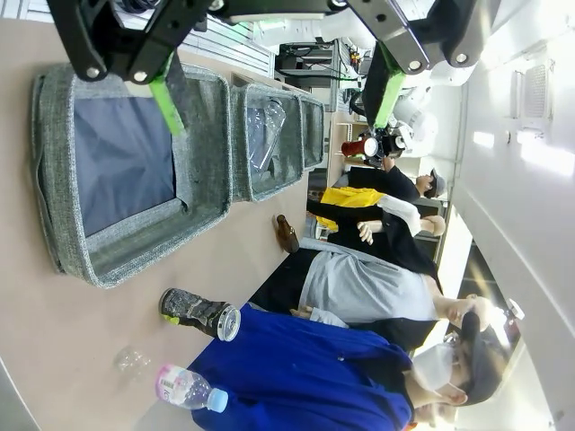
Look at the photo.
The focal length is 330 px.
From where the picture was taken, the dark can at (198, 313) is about 48.3 cm away.
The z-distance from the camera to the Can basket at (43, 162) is 24.7 cm.
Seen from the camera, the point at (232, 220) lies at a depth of 72.9 cm.
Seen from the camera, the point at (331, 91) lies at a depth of 238.4 cm.
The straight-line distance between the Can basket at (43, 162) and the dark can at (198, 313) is 32.8 cm.
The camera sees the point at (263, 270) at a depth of 96.8 cm.
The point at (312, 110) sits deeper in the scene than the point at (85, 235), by 75.4 cm.
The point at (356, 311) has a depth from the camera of 118.4 cm.
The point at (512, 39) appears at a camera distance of 246.7 cm.
